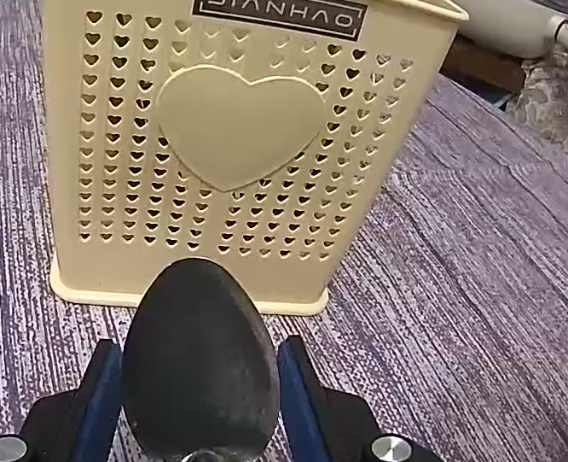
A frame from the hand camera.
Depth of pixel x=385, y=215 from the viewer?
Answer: roughly 329 millimetres
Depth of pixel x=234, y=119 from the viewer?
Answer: roughly 170 millimetres
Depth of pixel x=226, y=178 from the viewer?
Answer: roughly 187 millimetres
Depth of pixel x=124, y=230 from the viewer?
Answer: roughly 199 millimetres
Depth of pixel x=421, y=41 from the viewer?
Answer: roughly 162 millimetres
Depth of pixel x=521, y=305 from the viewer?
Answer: roughly 303 millimetres
